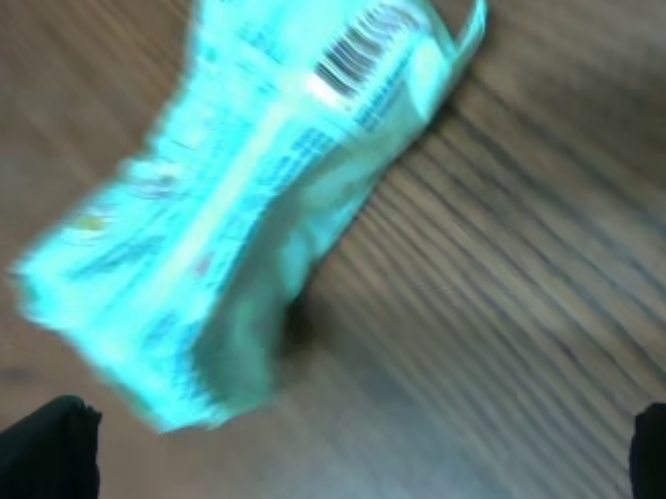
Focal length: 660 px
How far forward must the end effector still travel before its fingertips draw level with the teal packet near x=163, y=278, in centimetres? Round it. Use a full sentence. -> The fingertips would draw level with the teal packet near x=163, y=278 after a forward move of 5 cm.
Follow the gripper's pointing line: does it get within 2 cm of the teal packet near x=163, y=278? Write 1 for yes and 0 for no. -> 0
